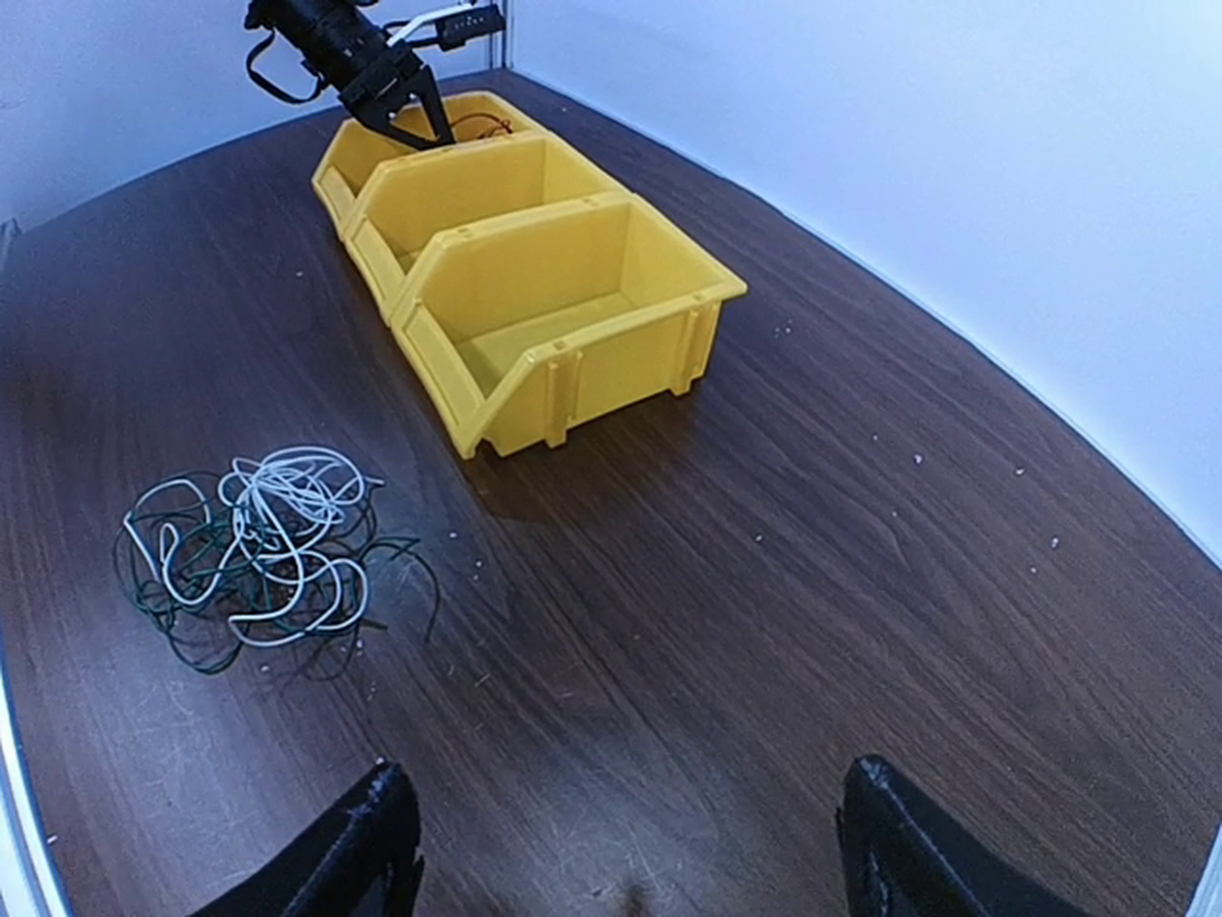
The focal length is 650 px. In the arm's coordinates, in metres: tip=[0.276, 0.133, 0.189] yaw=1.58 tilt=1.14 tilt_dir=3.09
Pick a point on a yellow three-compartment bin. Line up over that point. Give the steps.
Yellow three-compartment bin: at (545, 300)
Going straight down, the gripper lands at: (579, 879)
Gap right in the picture ≈ -0.035 m
Gap up in the picture ≈ 0.346 m
Picture right, in the arm's axes = (cos(yaw), sin(yaw)) = (cos(1.58), sin(1.58)) = (-0.009, 1.000)
Picture up, in the arm's axes = (-sin(yaw), cos(yaw)) = (-1.000, -0.009)
Move = gap right × picture right + gap up × picture up = -0.035 × (-0.009, 1.000) + 0.346 × (-1.000, -0.009) = (-0.346, -0.038) m
Target = tip + move = (0.276, 0.133) + (-0.346, -0.038) = (-0.070, 0.095) m
Length of the move = √((-0.346)² + (-0.038)²) = 0.348 m
Lined up to begin with (within 0.02 m)? 0.348 ≥ 0.02, so no
